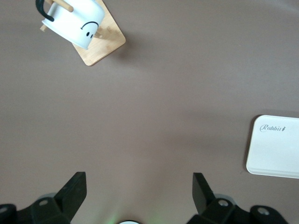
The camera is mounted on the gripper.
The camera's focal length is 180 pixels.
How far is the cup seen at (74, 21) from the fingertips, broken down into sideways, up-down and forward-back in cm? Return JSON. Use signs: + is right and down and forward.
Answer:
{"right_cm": -13.1, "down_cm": -21.7, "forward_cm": 18.7}
